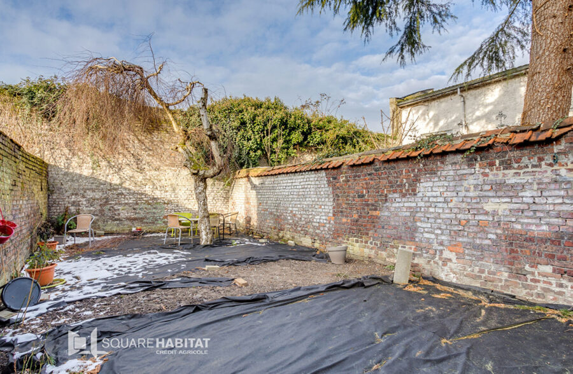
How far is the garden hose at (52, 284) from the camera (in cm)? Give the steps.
Endpoints: (41, 287), (65, 279)
Actual span ~ 37.5 cm
Apparent span = sqrt((65 - 41)**2 + (287 - 279)**2) = 25 px
Focal length ~ 270 px
Depth = focal length * actual span / apparent span = 270 * 37.5 / 25 = 405.0 cm
